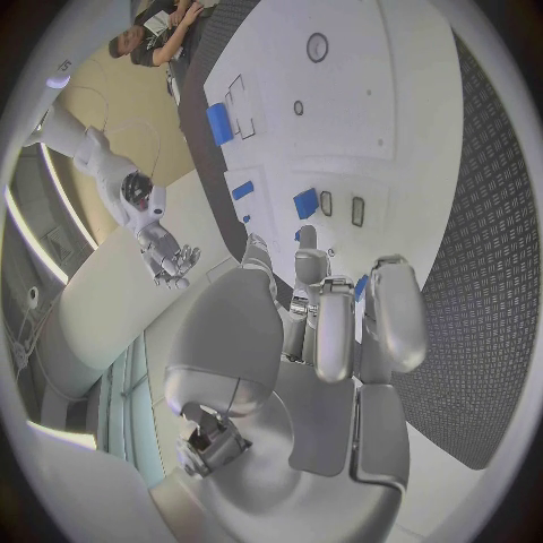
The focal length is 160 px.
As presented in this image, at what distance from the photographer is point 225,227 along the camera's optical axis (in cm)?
57.9

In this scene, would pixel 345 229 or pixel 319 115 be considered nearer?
pixel 319 115

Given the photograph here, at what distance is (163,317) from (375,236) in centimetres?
172.5

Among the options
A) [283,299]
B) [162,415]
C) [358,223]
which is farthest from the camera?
[162,415]

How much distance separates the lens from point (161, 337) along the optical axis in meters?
1.16

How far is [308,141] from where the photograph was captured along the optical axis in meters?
0.13

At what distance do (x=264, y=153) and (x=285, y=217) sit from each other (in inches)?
3.29

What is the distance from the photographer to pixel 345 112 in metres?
0.09

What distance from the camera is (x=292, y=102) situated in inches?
4.49

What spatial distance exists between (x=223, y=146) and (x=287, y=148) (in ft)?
0.67

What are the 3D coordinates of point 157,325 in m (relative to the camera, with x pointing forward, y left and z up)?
(1.244, 1.160, -0.418)

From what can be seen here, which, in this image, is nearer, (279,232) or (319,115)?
(319,115)

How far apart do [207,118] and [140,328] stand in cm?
149.7

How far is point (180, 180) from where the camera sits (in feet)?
3.82

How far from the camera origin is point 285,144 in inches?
6.03

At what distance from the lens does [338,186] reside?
0.425 feet

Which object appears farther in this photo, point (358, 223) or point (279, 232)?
point (279, 232)

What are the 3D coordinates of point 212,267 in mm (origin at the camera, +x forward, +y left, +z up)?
(1661, 700, 50)

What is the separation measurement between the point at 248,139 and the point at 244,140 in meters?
0.01

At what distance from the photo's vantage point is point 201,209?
4.541ft

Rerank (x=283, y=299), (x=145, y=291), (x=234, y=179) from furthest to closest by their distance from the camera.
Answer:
(x=145, y=291) → (x=283, y=299) → (x=234, y=179)

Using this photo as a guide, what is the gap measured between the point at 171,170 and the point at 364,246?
157.8 cm

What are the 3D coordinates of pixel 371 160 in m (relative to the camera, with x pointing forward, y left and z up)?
(0.094, -0.076, 0.071)
